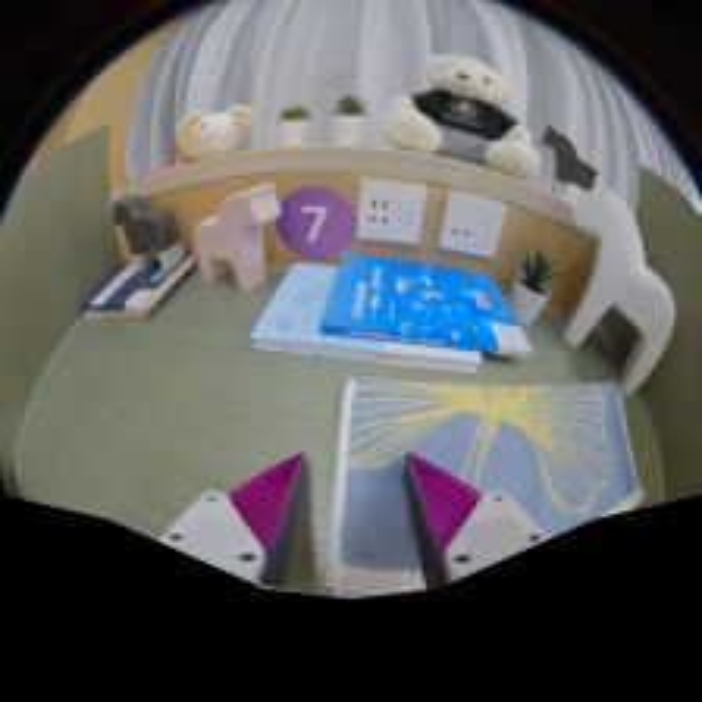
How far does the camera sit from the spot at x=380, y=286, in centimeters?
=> 33.5 centimeters.
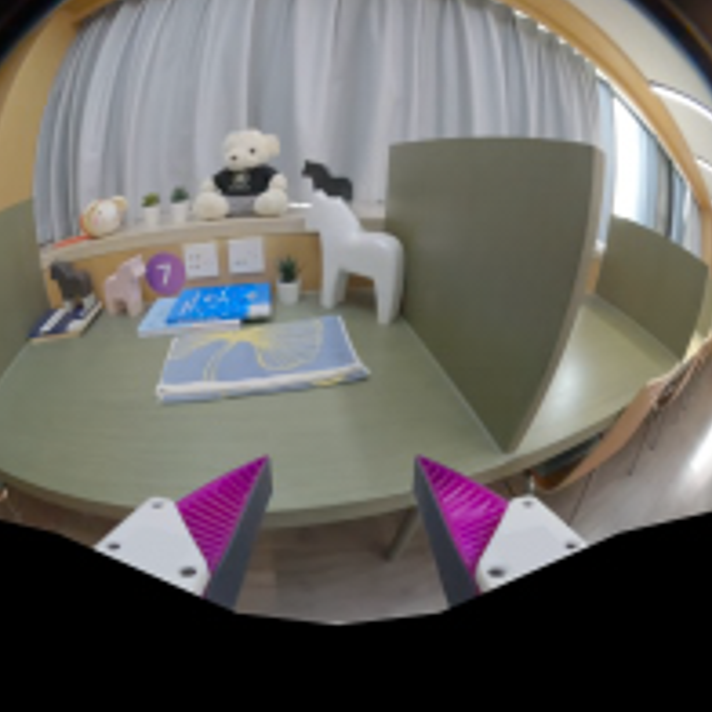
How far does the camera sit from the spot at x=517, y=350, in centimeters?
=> 35.6 centimeters.
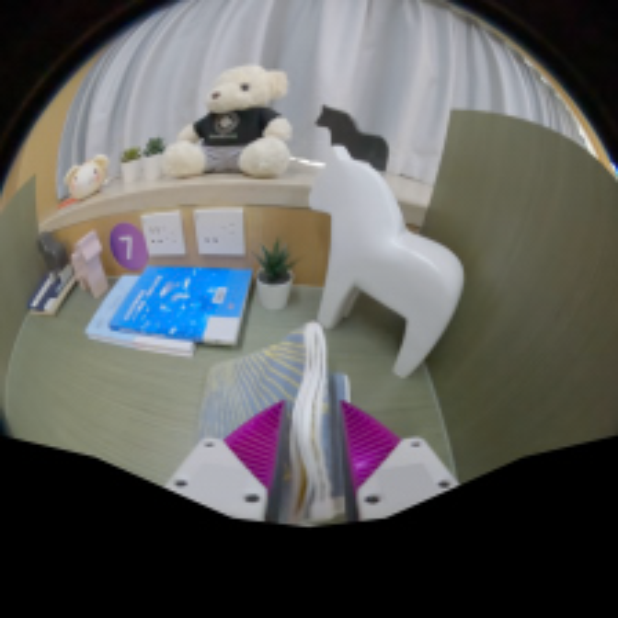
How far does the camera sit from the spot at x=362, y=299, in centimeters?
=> 46.0 centimeters.
